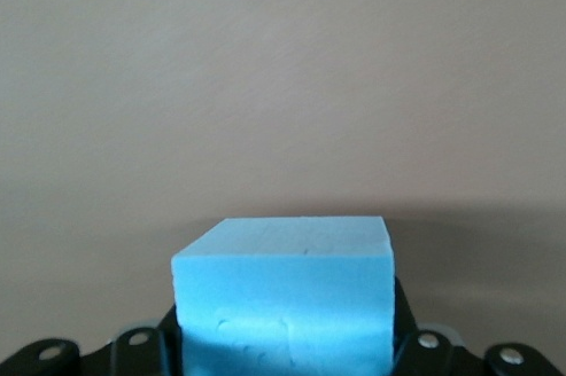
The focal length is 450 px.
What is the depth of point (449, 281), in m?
0.184
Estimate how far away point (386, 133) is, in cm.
18.7
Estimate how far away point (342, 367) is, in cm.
11.8
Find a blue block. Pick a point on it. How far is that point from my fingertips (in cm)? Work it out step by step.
Where the fingertips would meet: pixel (299, 297), depth ≈ 16.4 cm
Blue block: pixel (286, 299), depth ≈ 12.0 cm
Forward = object depth - fingertip depth = 12.0 - 16.4 = -4.4 cm
Right of the fingertips ≈ -0.1 cm
Down from the fingertips ≈ -1.5 cm
Distance = √(forward² + right² + down²) = √((-4.4)² + (-0.1)² + (-1.5)²) = 4.6 cm
